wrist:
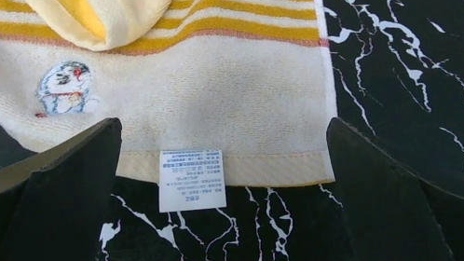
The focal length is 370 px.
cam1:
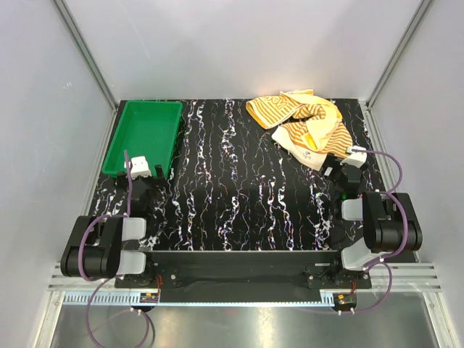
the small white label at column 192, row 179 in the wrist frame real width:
0.034 meters
